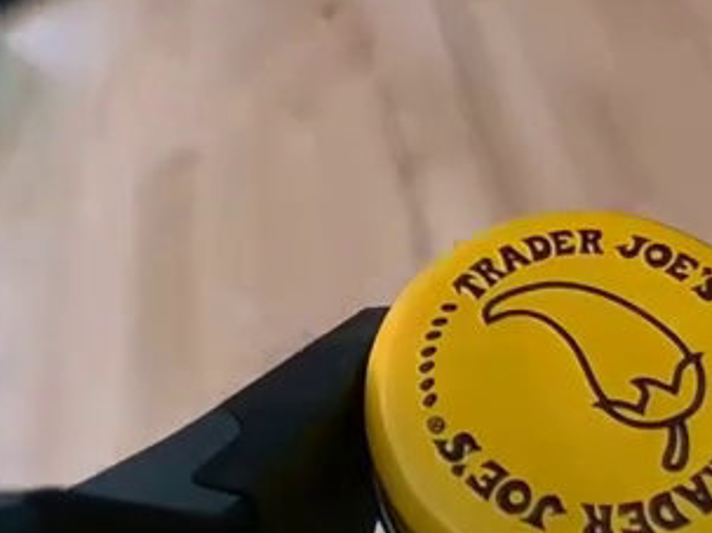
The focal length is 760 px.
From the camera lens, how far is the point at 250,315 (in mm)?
450

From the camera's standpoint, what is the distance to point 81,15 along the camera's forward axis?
27.50 inches

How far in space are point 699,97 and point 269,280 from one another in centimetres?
25.9

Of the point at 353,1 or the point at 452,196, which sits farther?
the point at 353,1

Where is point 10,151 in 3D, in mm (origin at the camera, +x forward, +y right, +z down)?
(646, -264, -92)

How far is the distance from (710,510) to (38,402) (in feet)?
1.612

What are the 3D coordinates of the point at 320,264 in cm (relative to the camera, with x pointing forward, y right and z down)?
(44.2, -1.8, -0.2)

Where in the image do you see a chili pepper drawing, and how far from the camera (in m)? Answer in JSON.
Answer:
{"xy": [623, 353], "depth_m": 0.077}

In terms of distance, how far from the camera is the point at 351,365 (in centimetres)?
8.7

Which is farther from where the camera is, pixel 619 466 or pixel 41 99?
pixel 41 99

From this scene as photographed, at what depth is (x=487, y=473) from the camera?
72 millimetres

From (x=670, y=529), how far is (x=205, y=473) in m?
0.040

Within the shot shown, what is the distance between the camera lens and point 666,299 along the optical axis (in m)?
0.080

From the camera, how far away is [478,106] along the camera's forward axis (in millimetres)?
436

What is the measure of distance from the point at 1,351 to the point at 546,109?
38.1cm

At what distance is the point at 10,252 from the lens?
0.585 meters

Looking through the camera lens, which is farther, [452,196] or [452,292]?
[452,196]

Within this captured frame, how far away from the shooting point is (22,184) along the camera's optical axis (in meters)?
0.618
